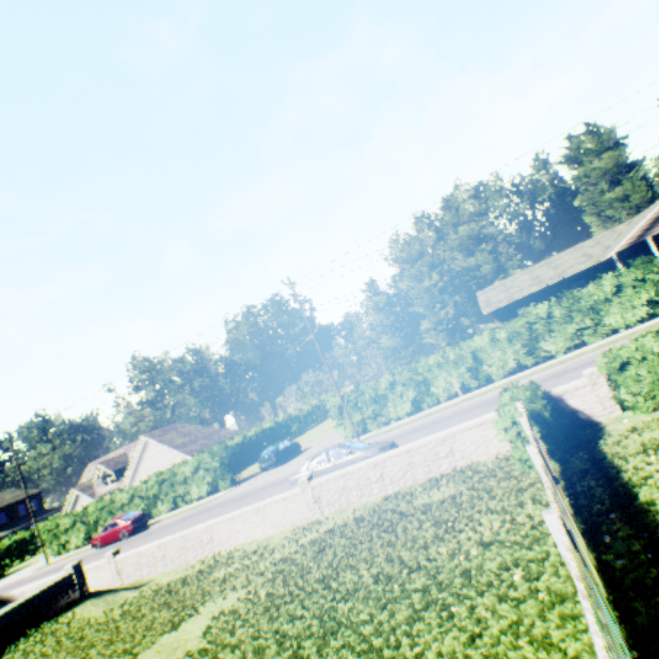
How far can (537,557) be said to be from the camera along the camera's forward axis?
5850 millimetres

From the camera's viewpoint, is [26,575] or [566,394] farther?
[26,575]

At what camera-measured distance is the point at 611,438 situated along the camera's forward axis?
1070cm

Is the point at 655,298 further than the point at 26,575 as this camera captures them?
No

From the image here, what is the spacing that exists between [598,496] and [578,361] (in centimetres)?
1975

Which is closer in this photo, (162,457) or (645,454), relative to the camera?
(645,454)

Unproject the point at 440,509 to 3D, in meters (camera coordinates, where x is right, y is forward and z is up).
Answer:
(2.40, 10.39, -3.90)

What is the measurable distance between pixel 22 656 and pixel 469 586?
45.7 feet

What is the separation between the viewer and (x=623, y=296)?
1046 inches

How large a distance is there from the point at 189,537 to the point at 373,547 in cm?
1183

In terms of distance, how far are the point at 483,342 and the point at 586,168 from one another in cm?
6515

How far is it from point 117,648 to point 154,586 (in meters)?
7.27

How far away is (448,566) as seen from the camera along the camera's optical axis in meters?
6.86

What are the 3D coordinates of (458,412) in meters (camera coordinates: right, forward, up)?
(6.96, 25.36, -4.41)

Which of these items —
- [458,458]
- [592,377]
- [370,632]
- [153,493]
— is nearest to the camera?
[370,632]

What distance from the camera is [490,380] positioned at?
3206 cm

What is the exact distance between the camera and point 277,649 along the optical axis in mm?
6618

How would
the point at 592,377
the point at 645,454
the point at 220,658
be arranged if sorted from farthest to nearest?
the point at 592,377, the point at 645,454, the point at 220,658

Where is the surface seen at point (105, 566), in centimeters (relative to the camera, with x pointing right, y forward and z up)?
(-957, 2056, -1007)

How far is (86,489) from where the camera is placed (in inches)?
2243

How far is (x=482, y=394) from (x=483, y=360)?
3.44 metres

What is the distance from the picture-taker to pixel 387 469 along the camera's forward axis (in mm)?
15738

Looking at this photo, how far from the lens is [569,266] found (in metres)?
40.7
